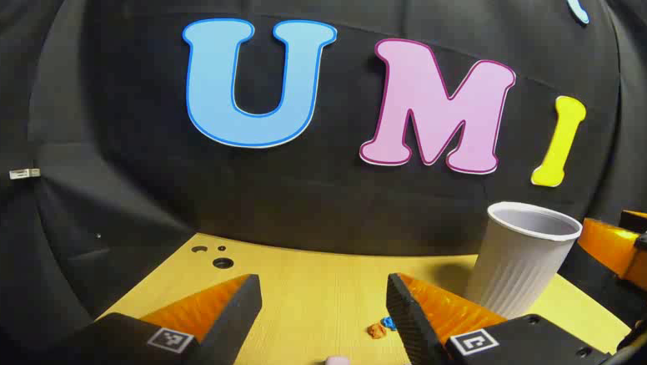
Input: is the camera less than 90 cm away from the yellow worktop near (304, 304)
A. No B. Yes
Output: B.
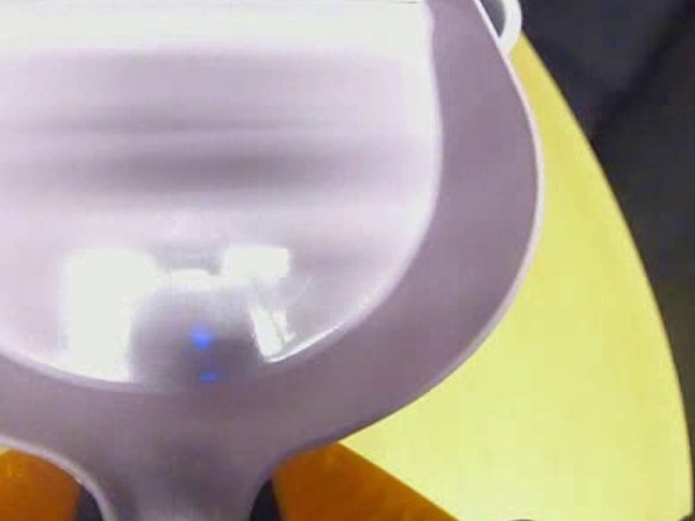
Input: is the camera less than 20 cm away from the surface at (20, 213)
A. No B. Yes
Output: B.
